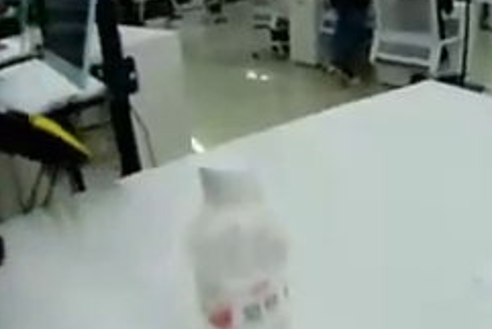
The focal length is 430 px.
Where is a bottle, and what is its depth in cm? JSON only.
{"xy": [237, 238], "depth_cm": 23.8}
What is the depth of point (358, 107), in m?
0.85
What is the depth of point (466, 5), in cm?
306.9
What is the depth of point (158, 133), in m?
2.05
